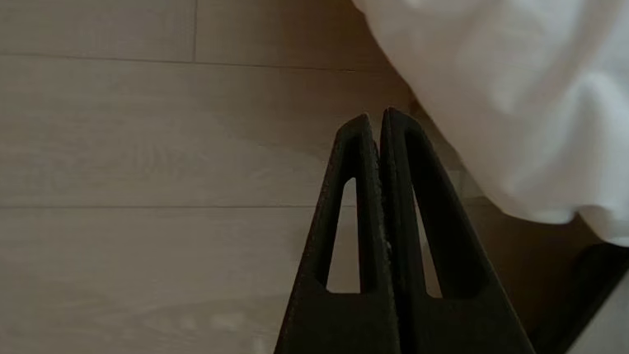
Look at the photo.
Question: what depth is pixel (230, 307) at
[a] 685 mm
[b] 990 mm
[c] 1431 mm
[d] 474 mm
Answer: [a] 685 mm

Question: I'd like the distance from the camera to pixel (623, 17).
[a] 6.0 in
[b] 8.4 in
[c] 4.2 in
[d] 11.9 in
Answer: [b] 8.4 in

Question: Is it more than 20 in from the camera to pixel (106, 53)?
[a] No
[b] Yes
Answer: [b] Yes

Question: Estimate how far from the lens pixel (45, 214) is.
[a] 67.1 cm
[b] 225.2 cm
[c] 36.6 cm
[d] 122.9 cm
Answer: [a] 67.1 cm

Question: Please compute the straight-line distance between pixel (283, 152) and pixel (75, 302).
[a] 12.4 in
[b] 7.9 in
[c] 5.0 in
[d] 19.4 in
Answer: [a] 12.4 in

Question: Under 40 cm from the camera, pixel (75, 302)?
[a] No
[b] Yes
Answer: [a] No

